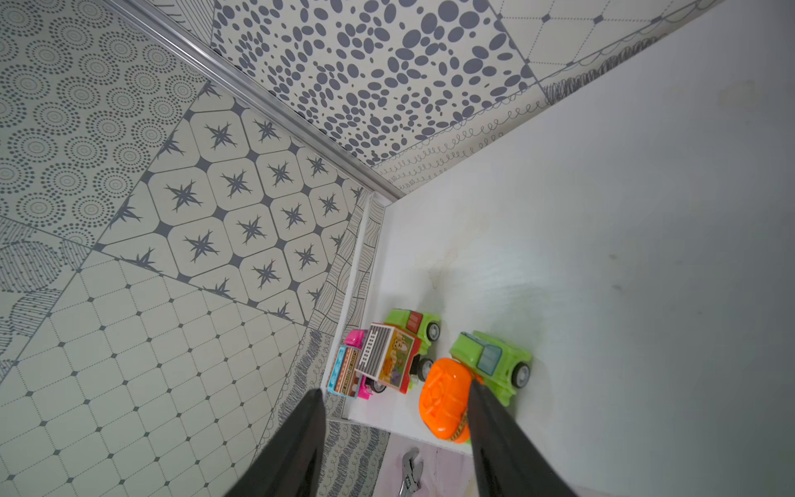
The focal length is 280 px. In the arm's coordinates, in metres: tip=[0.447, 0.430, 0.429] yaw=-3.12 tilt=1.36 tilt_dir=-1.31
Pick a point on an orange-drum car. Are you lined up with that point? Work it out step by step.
Orange-drum car: at (447, 399)
Spot straight below the gripper: (462, 425)
Offset right in the image ≈ -0.004 m
Offset up in the image ≈ 0.009 m
Image right, in the arm's axes = (cos(yaw), sin(yaw)) = (cos(-3.12), sin(-3.12)) = (-1.000, -0.022)
Image up, in the arm's axes = (-sin(yaw), cos(yaw)) = (0.022, -1.000)
Move = offset right × image right + offset up × image up = -0.004 × (-1.000, -0.022) + 0.009 × (0.022, -1.000) = (0.004, -0.009) m
Goal = tip + move = (0.447, 0.430) + (0.004, -0.009) = (0.451, 0.421) m
Length of the move = √(0.004² + (-0.009)²) = 0.010 m
Lined up (within 0.02 m)? 0.010 < 0.02, so yes
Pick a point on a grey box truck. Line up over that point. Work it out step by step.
Grey box truck: at (386, 360)
Spot straight below the gripper: (462, 425)
Offset right in the image ≈ -0.040 m
Offset up in the image ≈ 0.036 m
Image right, in the arm's axes = (cos(yaw), sin(yaw)) = (cos(-3.12), sin(-3.12)) = (-1.000, -0.022)
Image up, in the arm's axes = (-sin(yaw), cos(yaw)) = (0.022, -1.000)
Move = offset right × image right + offset up × image up = -0.040 × (-1.000, -0.022) + 0.036 × (0.022, -1.000) = (0.041, -0.035) m
Goal = tip + move = (0.447, 0.430) + (0.041, -0.035) = (0.488, 0.395) m
Length of the move = √(0.041² + (-0.035)²) = 0.054 m
Lined up to begin with (within 0.02 m)? 0.054 ≥ 0.02, so no
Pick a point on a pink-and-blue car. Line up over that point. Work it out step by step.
Pink-and-blue car: at (346, 377)
Spot straight below the gripper: (462, 425)
Offset right in the image ≈ -0.087 m
Offset up in the image ≈ 0.042 m
Image right, in the arm's axes = (cos(yaw), sin(yaw)) = (cos(-3.12), sin(-3.12)) = (-1.000, -0.022)
Image up, in the arm's axes = (-sin(yaw), cos(yaw)) = (0.022, -1.000)
Move = offset right × image right + offset up × image up = -0.087 × (-1.000, -0.022) + 0.042 × (0.022, -1.000) = (0.088, -0.040) m
Goal = tip + move = (0.447, 0.430) + (0.088, -0.040) = (0.535, 0.390) m
Length of the move = √(0.088² + (-0.040)²) = 0.097 m
Lined up to begin with (within 0.02 m)? 0.097 ≥ 0.02, so no
